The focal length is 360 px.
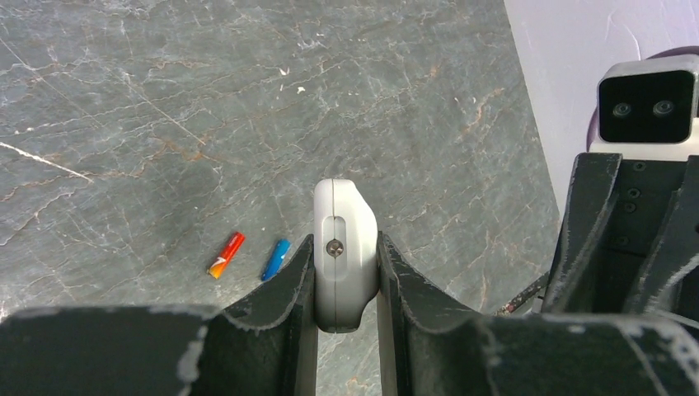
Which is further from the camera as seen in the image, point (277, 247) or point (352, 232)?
point (277, 247)

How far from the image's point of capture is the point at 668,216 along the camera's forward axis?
0.511 ft

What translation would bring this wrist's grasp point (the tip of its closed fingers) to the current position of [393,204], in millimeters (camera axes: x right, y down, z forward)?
(49, -12, 288)

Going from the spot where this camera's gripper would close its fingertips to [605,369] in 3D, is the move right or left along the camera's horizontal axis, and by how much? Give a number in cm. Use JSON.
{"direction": "right", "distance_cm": 2.4}

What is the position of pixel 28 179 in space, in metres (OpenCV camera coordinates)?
(-0.226, -0.013, 0.243)

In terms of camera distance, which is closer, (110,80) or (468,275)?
(110,80)

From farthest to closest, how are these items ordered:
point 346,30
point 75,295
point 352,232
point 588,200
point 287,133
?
point 346,30 → point 287,133 → point 75,295 → point 588,200 → point 352,232

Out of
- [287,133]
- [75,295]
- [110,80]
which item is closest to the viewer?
[75,295]

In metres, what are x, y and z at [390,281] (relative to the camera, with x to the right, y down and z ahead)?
(0.010, 0.023, 0.097)

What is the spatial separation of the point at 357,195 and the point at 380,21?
16.69 inches

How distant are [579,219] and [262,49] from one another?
0.323m

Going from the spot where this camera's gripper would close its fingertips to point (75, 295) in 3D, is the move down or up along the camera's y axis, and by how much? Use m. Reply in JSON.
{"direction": "down", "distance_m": 0.050}

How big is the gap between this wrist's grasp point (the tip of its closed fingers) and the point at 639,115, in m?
0.179

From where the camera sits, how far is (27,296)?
0.235m

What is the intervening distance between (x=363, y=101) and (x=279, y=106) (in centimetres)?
11.2

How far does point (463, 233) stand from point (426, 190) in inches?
3.66

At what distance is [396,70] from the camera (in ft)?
1.551

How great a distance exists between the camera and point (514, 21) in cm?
67.9

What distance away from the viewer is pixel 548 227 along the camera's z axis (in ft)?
2.150

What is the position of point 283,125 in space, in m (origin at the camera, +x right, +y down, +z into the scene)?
(-0.073, -0.074, 0.364)

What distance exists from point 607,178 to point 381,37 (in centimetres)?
36.0

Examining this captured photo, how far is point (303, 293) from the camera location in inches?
3.53

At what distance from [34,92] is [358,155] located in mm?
286

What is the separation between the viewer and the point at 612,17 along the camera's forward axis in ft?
1.934

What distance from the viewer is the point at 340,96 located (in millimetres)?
411

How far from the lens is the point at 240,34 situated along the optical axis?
1.145ft

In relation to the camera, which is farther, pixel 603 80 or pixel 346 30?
pixel 346 30
